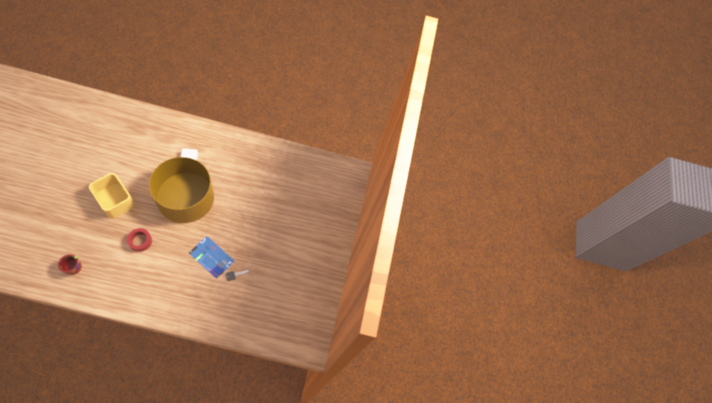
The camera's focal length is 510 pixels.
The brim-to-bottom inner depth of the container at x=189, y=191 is 7.3cm.
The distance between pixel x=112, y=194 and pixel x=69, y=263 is 17.1cm.
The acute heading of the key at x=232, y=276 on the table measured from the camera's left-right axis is 19 degrees.
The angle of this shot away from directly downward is 26 degrees.
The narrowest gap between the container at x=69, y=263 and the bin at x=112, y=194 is 10.5cm.
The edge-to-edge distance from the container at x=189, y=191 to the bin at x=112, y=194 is 4.6cm.
